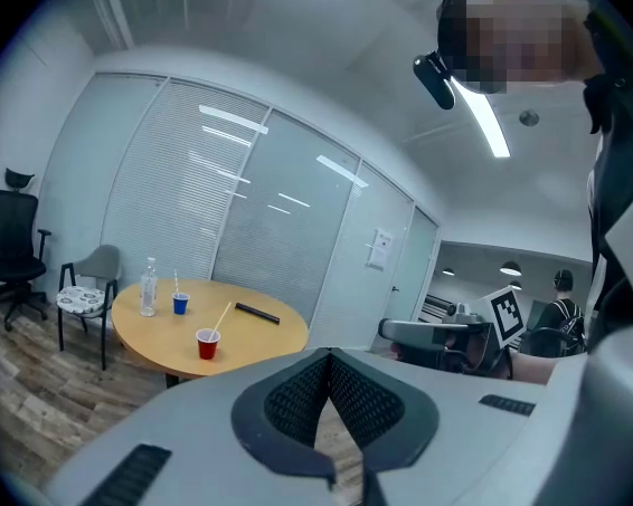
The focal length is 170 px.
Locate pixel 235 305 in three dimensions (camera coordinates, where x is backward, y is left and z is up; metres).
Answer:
(-0.872, 0.455, -0.288)

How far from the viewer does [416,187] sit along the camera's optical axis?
2.266 meters

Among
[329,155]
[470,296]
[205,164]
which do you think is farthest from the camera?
[470,296]

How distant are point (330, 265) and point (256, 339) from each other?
1232 millimetres

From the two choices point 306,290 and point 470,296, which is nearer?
point 306,290

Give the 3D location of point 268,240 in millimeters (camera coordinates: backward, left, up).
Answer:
(-1515, 432, 114)

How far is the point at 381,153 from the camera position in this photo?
1.952 m

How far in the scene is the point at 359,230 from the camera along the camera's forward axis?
1903 millimetres

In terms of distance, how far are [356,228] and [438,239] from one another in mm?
1899

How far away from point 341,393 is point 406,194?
2592mm

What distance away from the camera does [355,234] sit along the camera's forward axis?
6.169 ft

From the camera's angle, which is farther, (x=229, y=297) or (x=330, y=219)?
(x=330, y=219)

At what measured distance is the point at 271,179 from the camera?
4.805 ft

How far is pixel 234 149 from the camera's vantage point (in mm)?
1305

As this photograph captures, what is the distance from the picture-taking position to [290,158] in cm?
150.6

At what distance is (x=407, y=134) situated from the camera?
2.053 meters

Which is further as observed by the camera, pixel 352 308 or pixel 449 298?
pixel 449 298

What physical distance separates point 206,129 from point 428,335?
1919 millimetres

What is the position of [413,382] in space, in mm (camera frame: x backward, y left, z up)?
(-56, -43, -58)

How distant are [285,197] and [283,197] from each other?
0.83 inches

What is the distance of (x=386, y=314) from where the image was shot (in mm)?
2267

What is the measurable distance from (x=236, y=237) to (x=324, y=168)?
1.098 meters

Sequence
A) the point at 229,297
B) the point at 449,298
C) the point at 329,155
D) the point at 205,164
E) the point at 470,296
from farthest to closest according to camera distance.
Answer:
the point at 449,298
the point at 470,296
the point at 329,155
the point at 205,164
the point at 229,297
